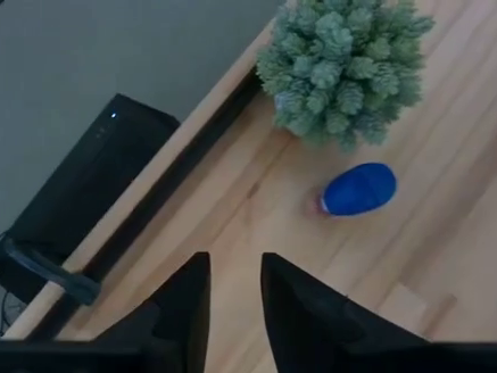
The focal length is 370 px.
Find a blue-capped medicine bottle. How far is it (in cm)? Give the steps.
Pixel: (359, 190)
Edge pixels: (348, 169), (364, 213)
Size in the image = sqrt((364 - 348)**2 + (213 - 169)**2) = 47 px
Physical size ~ 4.2 cm
Distance = focal length * physical size / size in the image = 370 * 4.2 / 47 = 33.1 cm
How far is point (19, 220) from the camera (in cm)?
75.3
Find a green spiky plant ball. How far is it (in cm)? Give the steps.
Pixel: (341, 57)
Edge pixels: (258, 75), (419, 75)
Size in the image = 419 - 258 = 161 px
Physical size ~ 13.5 cm
Distance = focal length * physical size / size in the image = 370 * 13.5 / 161 = 31.0 cm
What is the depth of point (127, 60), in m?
1.300
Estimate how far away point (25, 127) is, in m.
1.249
